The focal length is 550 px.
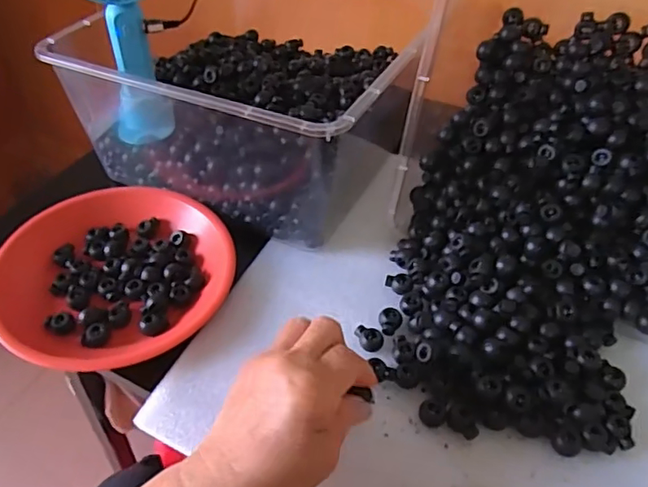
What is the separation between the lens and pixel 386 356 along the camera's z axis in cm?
41.1

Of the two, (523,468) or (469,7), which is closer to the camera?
(523,468)

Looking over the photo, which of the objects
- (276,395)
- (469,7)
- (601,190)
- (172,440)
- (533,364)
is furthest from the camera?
(469,7)

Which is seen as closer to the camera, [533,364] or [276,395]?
[276,395]

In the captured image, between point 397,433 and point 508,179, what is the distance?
0.736 feet

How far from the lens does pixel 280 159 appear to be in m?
0.48

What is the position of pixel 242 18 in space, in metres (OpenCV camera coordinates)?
(-0.104, -0.282, 0.674)

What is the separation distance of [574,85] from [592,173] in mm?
79

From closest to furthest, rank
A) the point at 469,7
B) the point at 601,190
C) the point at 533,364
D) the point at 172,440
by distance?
the point at 172,440
the point at 533,364
the point at 601,190
the point at 469,7

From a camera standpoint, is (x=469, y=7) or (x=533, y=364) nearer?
(x=533, y=364)

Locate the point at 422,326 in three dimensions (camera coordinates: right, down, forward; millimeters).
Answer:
(72, 62, 423)

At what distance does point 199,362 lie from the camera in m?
0.40

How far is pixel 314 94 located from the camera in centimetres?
52.1

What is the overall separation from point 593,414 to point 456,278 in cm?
12.9

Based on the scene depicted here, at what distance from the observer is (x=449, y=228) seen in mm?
477

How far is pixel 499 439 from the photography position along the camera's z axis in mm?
378

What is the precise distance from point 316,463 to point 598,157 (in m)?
0.33

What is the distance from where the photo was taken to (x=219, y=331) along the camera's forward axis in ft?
1.38

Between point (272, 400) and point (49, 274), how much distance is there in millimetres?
257

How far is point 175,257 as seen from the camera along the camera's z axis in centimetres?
46.4

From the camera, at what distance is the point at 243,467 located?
0.935ft

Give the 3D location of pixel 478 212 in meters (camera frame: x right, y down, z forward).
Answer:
(0.127, -0.026, 0.469)

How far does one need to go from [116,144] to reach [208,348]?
0.751 feet
